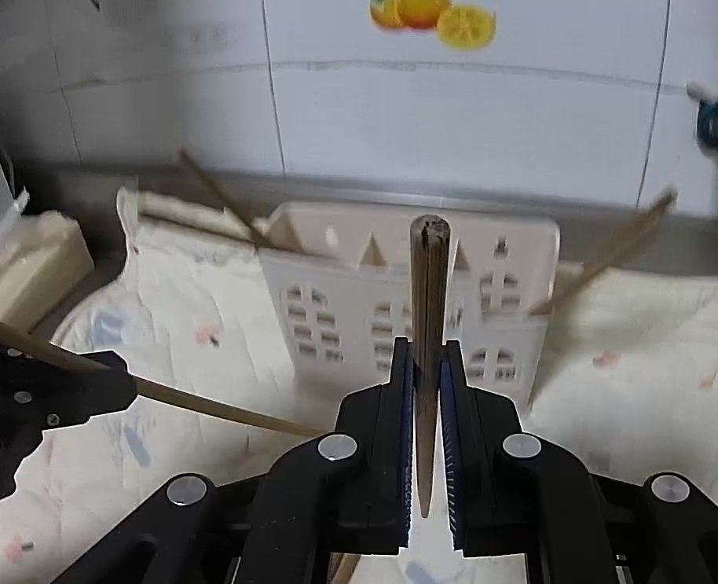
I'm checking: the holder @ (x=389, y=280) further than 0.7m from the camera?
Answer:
no
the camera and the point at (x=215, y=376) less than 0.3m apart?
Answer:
no
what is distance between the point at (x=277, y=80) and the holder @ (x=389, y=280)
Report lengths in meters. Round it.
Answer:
~0.24m
